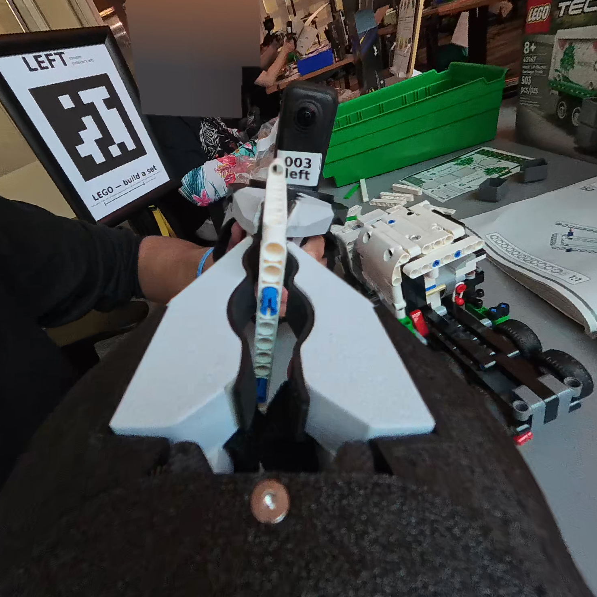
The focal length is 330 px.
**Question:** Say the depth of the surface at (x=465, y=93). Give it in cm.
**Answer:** Approximately 49.0 centimetres.

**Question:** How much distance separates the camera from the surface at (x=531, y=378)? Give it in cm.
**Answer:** Approximately 20.2 centimetres.

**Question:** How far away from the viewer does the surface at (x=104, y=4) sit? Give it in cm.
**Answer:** Approximately 372.0 centimetres.

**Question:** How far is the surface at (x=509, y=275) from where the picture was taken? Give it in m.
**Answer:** Approximately 0.313 metres.

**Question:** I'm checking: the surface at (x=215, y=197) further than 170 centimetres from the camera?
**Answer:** No.

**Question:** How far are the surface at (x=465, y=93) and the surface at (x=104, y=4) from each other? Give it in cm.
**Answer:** Approximately 548.1 centimetres.

